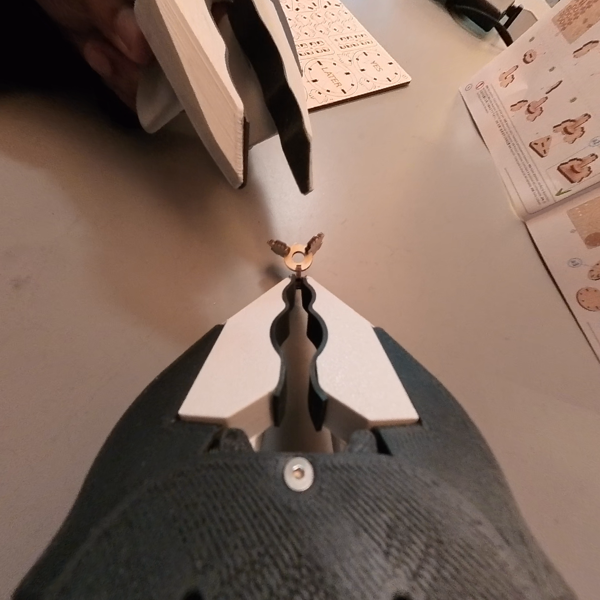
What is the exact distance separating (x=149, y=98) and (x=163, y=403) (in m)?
0.130

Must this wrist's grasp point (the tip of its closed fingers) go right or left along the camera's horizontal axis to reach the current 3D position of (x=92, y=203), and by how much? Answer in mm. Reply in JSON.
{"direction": "left", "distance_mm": 129}

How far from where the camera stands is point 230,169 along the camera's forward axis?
9.7 cm

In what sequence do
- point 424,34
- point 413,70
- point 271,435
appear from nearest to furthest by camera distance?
point 271,435 → point 413,70 → point 424,34

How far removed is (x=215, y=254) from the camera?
0.163 meters

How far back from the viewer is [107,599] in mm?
36

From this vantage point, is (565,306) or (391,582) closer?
(391,582)

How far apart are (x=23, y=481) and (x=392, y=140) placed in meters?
0.333

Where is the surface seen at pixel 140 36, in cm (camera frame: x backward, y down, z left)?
(-10.7, -11.1, 6.8)

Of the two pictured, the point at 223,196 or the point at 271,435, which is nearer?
the point at 271,435

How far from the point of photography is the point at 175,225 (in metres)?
0.163

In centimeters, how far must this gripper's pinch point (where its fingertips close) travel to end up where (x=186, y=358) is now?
8.7

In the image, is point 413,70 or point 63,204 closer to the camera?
point 63,204

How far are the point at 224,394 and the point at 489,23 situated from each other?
55.0 centimetres

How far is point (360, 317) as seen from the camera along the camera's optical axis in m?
0.099

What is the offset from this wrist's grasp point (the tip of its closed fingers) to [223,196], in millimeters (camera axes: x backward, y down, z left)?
(-26, -59, 54)

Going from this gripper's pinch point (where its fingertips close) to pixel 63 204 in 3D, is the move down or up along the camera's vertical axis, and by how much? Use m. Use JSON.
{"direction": "up", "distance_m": 0.043}

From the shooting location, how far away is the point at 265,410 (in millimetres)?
69

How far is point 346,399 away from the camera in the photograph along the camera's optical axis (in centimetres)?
6.8

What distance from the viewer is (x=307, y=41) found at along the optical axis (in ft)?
0.829

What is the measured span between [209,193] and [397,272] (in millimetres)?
148

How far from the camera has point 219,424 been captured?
6.3 cm

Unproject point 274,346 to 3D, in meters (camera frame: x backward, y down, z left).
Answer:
(-0.089, 0.016, 0.009)

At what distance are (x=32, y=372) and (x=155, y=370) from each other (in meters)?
0.055

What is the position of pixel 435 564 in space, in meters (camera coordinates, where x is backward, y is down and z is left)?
(-0.039, 0.041, -0.021)

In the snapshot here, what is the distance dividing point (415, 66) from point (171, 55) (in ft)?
1.053

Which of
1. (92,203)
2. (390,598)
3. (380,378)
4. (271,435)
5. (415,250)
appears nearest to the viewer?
(390,598)
